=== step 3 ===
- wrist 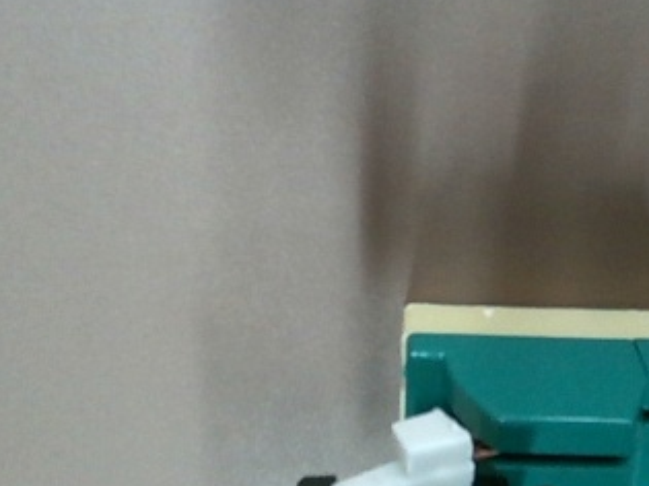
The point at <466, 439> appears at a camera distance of 15.0 centimetres.
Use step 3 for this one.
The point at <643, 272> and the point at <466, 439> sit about 6.6 centimetres from each other.
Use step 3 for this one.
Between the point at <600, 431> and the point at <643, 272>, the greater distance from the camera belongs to the point at <643, 272>.
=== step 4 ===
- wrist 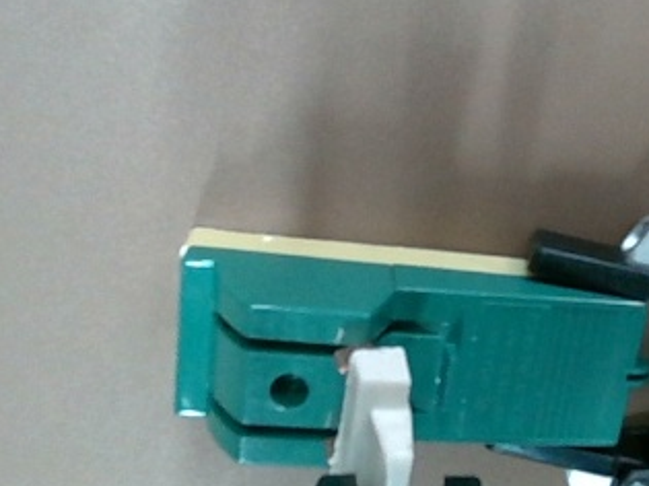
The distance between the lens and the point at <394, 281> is 19.4 centimetres.
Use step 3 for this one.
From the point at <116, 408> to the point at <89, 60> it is 8.6 centimetres.
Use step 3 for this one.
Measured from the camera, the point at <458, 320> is 18.3 centimetres away.
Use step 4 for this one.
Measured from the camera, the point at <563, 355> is 19.8 centimetres away.
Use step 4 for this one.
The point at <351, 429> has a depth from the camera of 16.1 centimetres.
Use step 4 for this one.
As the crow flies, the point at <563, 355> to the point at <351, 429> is 6.8 centimetres.
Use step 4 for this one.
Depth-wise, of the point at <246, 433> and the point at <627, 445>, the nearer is the point at <246, 433>.
